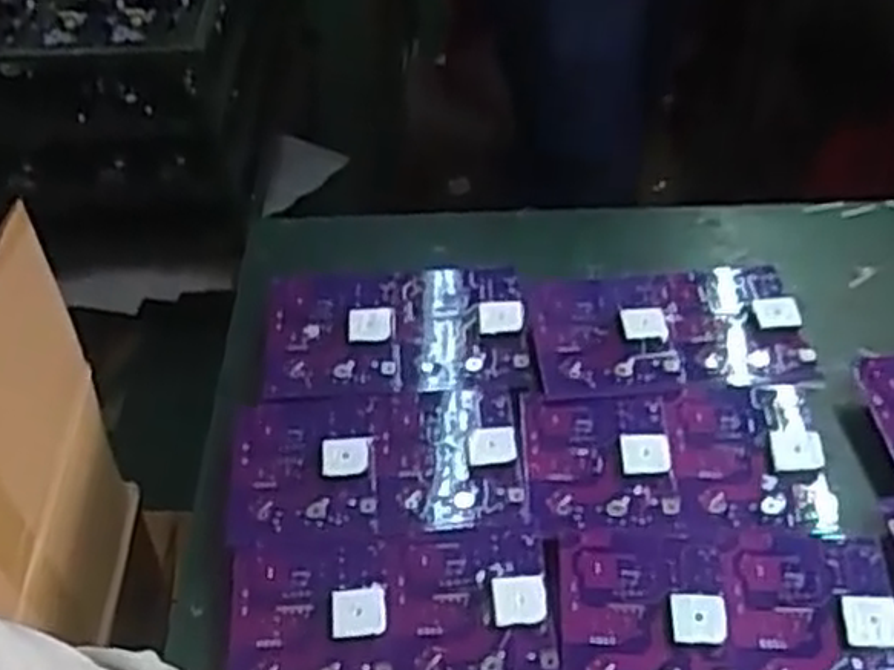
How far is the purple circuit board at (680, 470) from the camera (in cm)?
72.5
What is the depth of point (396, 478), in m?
0.730
